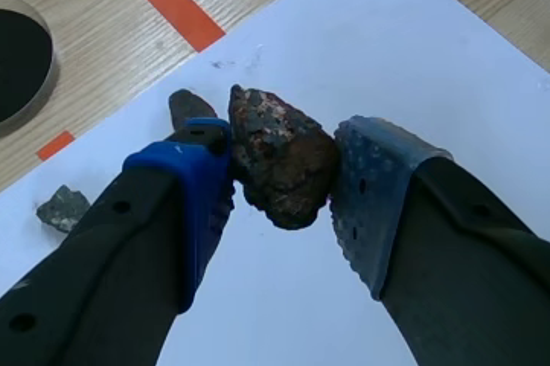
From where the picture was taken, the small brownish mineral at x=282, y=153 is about 129 millimeters away.
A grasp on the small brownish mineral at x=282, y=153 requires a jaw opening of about 26 millimeters.
